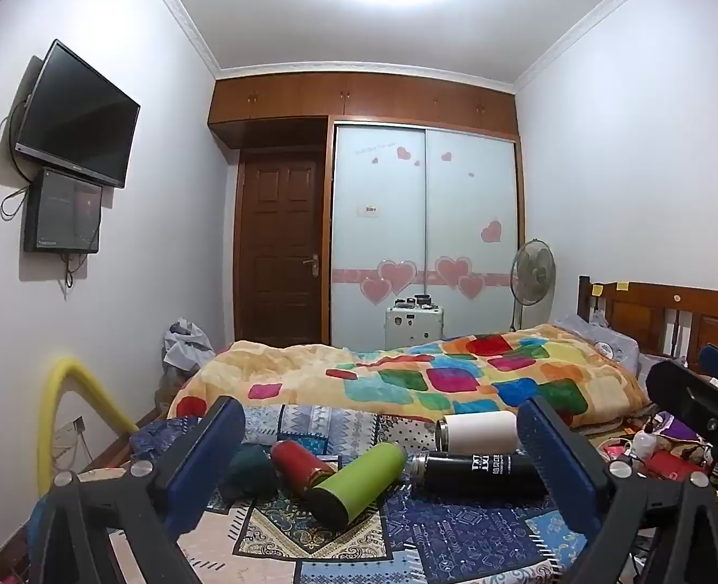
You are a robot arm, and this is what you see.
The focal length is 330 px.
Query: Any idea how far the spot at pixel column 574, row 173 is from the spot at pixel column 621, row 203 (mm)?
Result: 490mm
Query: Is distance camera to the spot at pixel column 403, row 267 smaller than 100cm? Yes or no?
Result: No.
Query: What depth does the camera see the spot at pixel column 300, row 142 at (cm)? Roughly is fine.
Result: I'd estimate 281cm.
